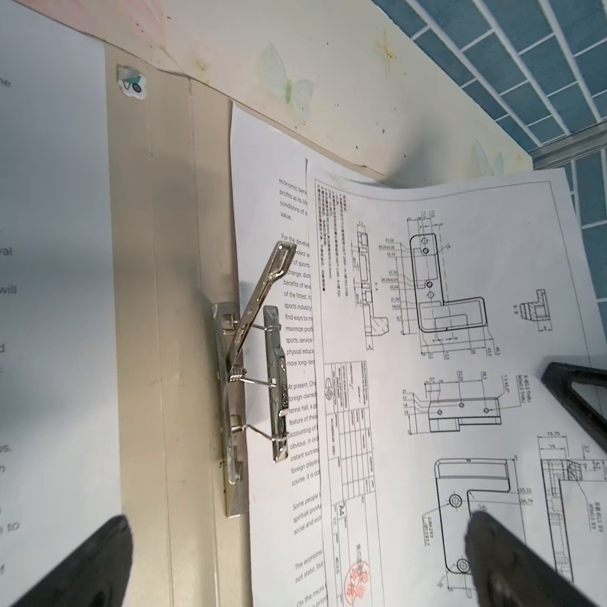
Operator: Relative to the gripper in the camera image, which side does the folder at (160,263) leave unoccupied, left or right? Answer in JSON.
Robot: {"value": "right"}
Operator: If a divider were set up midway between the folder at (160,263) and the red stamp at (358,578), which compartment would the folder at (160,263) end up in, from the camera's view: left or right? Answer in JSON.
Robot: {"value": "left"}
Operator: Sweeping a ruler's edge bottom-to-top across the picture, which object does it meet first, the folder at (160,263) or the red stamp at (358,578)? Answer in JSON.
Robot: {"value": "the red stamp"}
Operator: With y measured upward from the image's bottom edge, is the y of the folder at (160,263) greater than the y of the red stamp at (358,578)? Answer in JSON.
Robot: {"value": "yes"}
Operator: Dragging both straight at the camera, does the red stamp at (358,578) reach it before the folder at (160,263)? Answer in JSON.
Robot: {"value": "no"}
Operator: Which sideways error, right or left from the camera's view, does the gripper have when the red stamp at (358,578) is the reference? Answer in JSON.
Robot: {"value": "left"}
